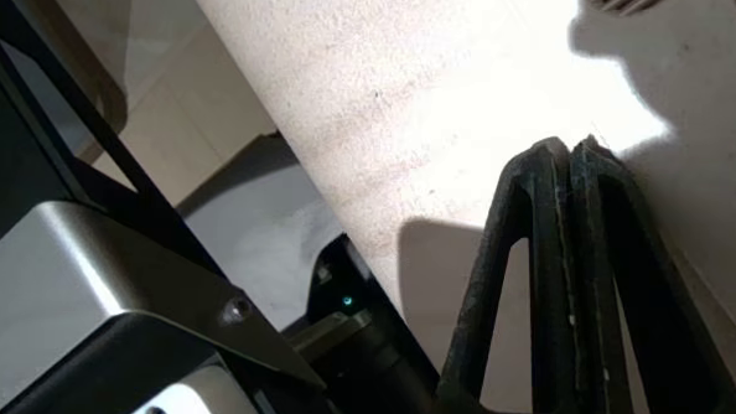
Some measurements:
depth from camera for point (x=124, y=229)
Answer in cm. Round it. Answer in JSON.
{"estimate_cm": 32}
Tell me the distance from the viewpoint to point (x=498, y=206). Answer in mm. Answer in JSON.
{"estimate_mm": 107}
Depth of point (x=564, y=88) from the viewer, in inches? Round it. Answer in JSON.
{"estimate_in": 5}
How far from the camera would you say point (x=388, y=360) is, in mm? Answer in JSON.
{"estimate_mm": 404}
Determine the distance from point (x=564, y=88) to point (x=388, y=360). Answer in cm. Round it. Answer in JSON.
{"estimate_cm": 30}
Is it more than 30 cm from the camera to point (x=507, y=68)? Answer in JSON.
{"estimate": false}
